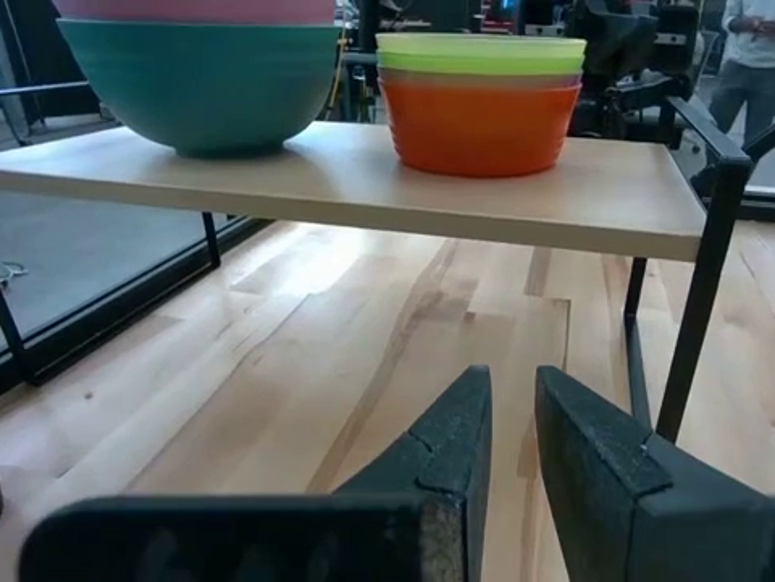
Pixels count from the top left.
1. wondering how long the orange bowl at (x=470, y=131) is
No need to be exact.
10cm.
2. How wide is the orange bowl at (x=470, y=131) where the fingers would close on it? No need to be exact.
4cm.
